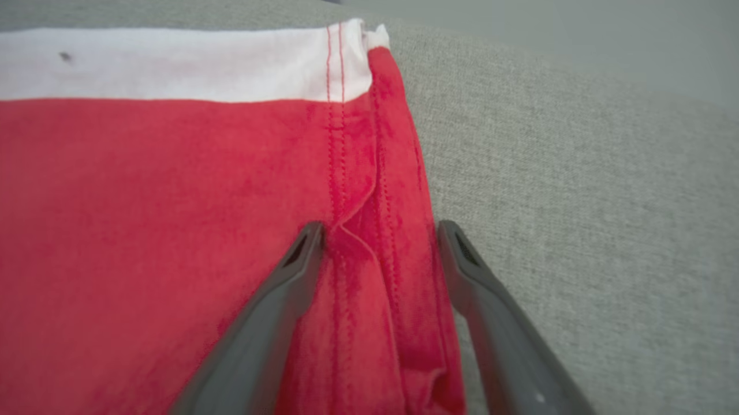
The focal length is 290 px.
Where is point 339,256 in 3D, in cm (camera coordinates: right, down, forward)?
(-1.0, 1.7, 9.6)

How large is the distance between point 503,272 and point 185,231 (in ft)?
0.355

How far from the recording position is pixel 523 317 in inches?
2.63

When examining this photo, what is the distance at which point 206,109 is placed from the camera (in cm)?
11.9

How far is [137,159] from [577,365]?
0.557ft

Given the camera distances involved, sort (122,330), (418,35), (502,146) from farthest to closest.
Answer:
(418,35) > (502,146) > (122,330)

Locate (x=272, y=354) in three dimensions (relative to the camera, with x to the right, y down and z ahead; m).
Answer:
(-0.022, 0.034, 0.064)

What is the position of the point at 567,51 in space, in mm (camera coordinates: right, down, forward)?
(104, -81, 144)

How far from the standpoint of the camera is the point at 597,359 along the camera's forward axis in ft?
0.281

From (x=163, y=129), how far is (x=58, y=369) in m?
0.088

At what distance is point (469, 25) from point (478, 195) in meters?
0.101

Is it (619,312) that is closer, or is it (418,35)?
(619,312)

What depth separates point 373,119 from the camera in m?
0.115

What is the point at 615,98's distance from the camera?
0.131 meters

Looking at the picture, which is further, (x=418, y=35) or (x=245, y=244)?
(x=418, y=35)

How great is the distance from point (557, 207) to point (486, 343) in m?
0.064

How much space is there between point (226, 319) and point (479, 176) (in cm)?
9.8

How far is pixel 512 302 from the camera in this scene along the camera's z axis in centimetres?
7.1

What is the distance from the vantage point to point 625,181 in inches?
4.38

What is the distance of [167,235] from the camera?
9.7cm

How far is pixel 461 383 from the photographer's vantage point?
0.081m

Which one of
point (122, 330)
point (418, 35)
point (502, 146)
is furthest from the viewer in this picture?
point (418, 35)

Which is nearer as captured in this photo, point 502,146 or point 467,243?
point 467,243
